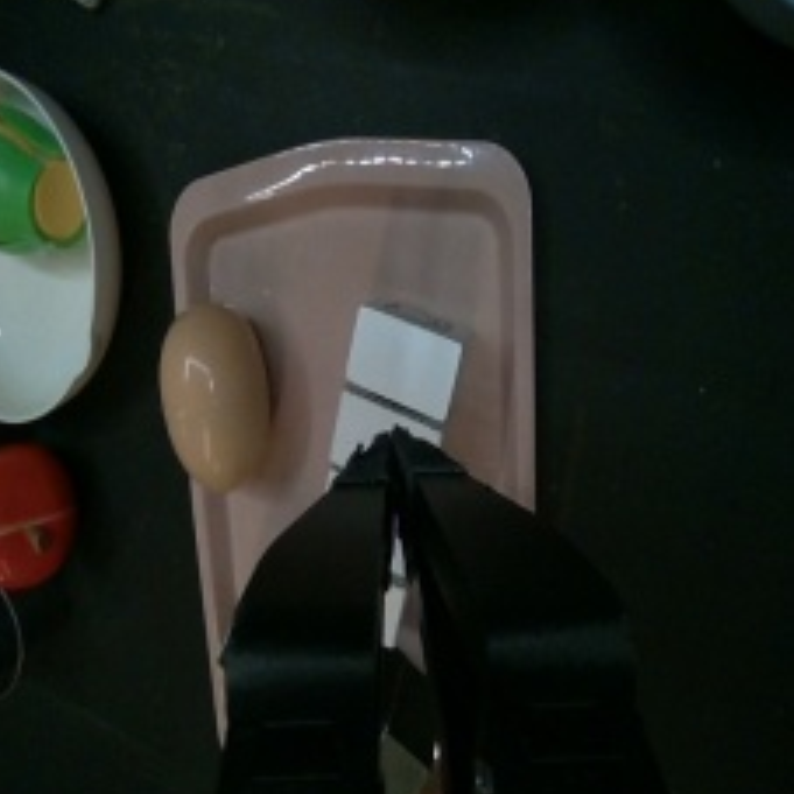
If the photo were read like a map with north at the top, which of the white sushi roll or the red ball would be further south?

the red ball

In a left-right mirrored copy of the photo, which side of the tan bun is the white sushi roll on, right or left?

left

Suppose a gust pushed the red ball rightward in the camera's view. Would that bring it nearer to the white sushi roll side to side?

yes

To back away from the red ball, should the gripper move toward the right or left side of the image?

right

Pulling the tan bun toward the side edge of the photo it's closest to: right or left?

left

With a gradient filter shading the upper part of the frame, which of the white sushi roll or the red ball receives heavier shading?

the white sushi roll

